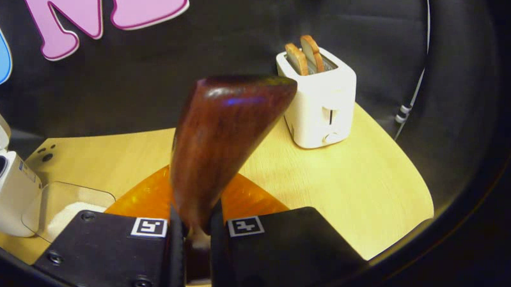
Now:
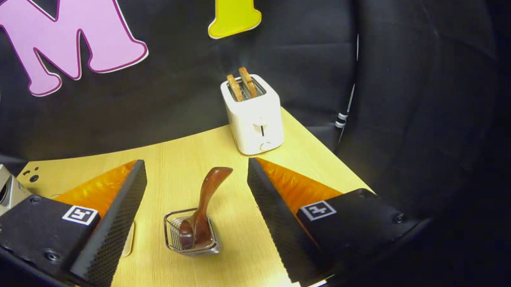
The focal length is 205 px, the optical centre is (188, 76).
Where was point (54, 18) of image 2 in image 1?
out of view
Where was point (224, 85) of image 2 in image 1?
[282, 56]
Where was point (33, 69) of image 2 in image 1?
[47, 27]
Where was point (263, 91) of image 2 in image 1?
[332, 66]
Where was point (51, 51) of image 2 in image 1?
[68, 4]
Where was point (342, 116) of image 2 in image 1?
[405, 109]
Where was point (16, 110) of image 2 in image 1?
[30, 77]
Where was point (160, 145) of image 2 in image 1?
hidden
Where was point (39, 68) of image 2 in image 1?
[53, 26]
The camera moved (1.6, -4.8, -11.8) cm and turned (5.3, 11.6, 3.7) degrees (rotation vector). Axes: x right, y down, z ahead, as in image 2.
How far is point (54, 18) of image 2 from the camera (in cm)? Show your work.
In image 1: out of view, so can't triangulate
Depth ~ 38.7 cm
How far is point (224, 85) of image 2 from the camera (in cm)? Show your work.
In image 1: (282, 56)
Lens distortion: too large to triangulate
Depth ~ 58.8 cm
